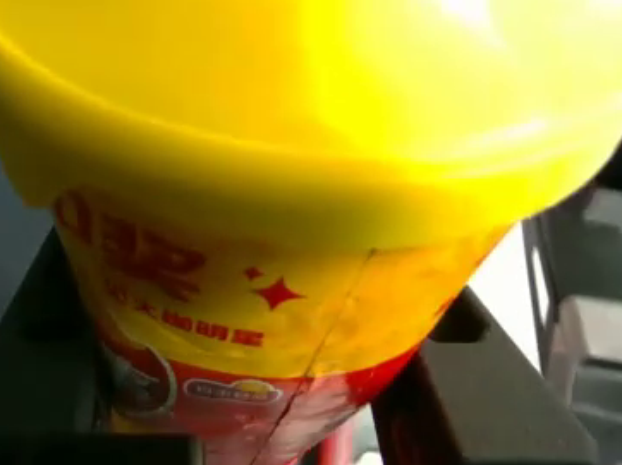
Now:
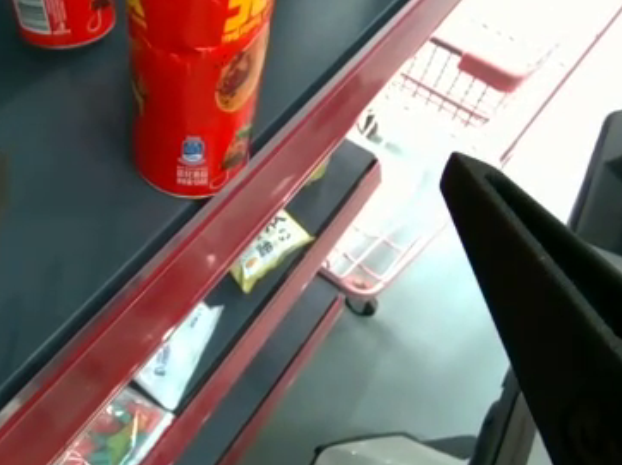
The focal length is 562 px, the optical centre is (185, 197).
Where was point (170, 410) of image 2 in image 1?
out of view
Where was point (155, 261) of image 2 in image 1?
out of view
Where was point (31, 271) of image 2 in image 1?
out of view
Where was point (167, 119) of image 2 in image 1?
out of view
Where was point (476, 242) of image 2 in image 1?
on the gripper
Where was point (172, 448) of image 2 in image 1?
out of view
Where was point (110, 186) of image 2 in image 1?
out of view
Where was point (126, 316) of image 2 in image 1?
out of view
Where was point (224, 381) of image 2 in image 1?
out of view
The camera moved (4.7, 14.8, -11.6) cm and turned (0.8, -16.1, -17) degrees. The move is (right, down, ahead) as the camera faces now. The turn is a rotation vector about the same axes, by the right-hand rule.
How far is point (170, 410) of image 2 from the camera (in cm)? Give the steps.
Same point in image 1: out of view, so can't triangulate
Depth by eye ≈ 63.7 cm
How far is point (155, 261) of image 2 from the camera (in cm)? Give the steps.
Same point in image 1: out of view, so can't triangulate
Depth by eye ≈ 28.0 cm
